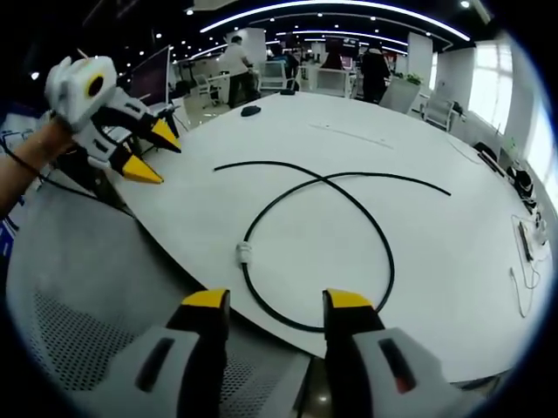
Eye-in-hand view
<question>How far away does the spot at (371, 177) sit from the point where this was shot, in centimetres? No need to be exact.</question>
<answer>37 centimetres</answer>
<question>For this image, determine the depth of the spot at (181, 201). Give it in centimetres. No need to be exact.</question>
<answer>35 centimetres</answer>
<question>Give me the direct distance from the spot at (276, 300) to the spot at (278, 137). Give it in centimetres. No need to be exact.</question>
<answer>46 centimetres</answer>
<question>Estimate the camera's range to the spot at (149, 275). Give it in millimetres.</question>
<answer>237 millimetres</answer>
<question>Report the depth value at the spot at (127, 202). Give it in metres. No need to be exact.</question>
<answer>0.37 metres</answer>
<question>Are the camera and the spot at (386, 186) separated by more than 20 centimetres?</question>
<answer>Yes</answer>
